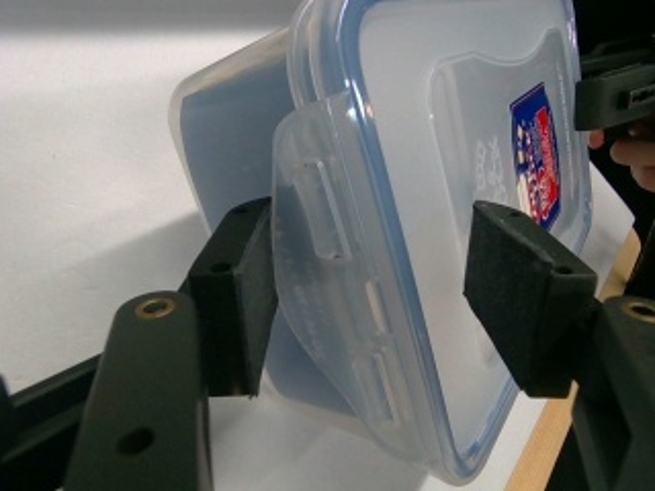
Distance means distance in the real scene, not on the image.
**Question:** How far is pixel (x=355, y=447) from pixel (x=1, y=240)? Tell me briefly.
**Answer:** Looks like 13.5 cm.

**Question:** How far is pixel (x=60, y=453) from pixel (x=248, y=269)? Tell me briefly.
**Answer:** Looks like 4.1 cm.

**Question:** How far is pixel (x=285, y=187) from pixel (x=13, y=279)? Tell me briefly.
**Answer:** Looks like 9.2 cm.

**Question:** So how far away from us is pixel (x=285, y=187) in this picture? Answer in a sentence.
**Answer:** It's about 10.0 cm away.

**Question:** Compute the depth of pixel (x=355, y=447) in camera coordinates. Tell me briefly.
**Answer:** Depth: 16.2 cm.

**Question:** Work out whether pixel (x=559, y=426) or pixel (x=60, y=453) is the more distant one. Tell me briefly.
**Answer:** Pixel (x=559, y=426).

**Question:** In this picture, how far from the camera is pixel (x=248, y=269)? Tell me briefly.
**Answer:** Maybe 8.6 cm.

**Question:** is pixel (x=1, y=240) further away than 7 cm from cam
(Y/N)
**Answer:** Y.

